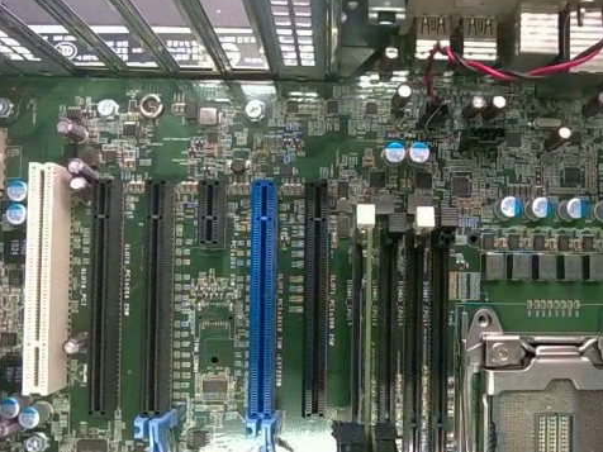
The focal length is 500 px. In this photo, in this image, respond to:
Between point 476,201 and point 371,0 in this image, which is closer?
point 371,0

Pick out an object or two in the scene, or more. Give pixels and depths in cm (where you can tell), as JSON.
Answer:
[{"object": "green motherboard", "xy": [240, 122], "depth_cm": 20.5}, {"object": "ram", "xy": [368, 381]}, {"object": "silver socket", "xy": [555, 419], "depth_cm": 18.5}]

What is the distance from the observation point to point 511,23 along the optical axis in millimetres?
180

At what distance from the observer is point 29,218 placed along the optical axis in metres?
0.19

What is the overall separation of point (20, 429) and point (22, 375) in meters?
0.02

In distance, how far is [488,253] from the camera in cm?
19.1

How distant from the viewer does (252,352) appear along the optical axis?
189 mm

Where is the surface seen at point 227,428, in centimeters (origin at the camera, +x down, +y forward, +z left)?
(8.0, 19.4, 2.9)

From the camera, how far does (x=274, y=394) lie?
192 millimetres

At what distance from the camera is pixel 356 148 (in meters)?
0.20

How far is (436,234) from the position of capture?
0.19m

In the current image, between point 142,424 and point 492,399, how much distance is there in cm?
13.3

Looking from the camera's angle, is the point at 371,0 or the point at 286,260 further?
the point at 286,260

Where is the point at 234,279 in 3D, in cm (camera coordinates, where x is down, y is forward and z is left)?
(2.1, 19.9, 2.6)

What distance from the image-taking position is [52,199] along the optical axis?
0.19 m

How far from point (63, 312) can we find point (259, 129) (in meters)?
0.10

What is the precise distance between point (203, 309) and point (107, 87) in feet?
0.32
